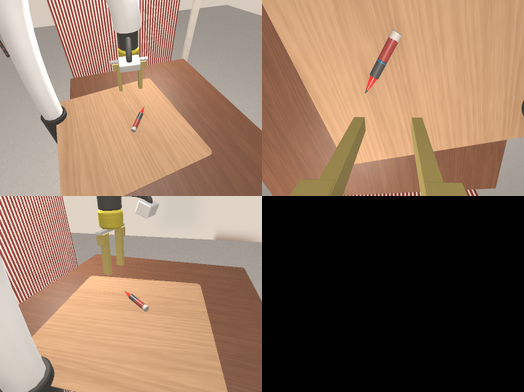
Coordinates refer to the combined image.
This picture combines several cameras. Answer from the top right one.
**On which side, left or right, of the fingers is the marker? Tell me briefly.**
The marker is positioned to the gripper's left.

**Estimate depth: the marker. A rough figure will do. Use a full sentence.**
By my estimate, the marker is 9 in from the camera.

